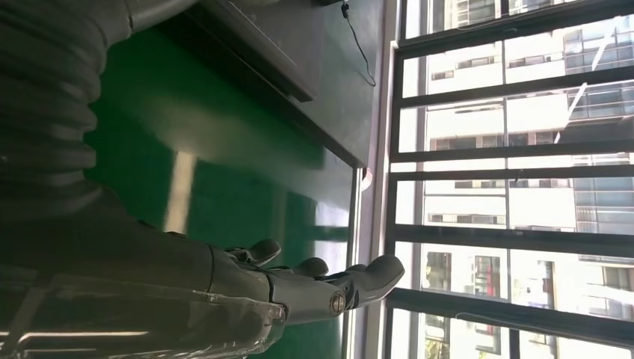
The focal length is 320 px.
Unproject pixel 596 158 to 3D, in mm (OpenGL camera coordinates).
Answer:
(1990, 181, -2255)

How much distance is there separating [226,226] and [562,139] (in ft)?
9.29

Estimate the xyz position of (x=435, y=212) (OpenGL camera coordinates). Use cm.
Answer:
(103.2, -24.5, -277.3)

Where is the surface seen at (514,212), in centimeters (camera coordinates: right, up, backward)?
(151.1, -21.5, -242.8)

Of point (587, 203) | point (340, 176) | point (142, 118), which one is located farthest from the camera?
point (587, 203)

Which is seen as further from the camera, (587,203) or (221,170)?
(587,203)

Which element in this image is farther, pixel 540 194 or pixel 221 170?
pixel 540 194

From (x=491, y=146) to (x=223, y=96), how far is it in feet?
9.00

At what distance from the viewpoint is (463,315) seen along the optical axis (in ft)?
7.76

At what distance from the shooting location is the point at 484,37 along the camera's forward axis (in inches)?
109.36

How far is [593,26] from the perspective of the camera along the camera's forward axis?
2.43 metres

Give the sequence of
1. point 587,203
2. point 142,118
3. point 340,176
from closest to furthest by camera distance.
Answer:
point 142,118, point 340,176, point 587,203

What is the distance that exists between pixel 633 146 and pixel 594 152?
0.20m

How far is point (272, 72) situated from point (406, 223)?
265.5 cm

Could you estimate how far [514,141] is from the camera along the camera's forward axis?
2.58 metres

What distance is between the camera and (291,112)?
1.634ft

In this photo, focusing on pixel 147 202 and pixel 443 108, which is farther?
pixel 443 108

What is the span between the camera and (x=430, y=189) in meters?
2.84

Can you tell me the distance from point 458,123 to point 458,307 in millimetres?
1548

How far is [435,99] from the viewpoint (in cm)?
297.1

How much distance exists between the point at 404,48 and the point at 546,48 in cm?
116.7

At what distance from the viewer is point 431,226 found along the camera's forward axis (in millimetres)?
2720

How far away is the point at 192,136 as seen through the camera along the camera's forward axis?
384mm
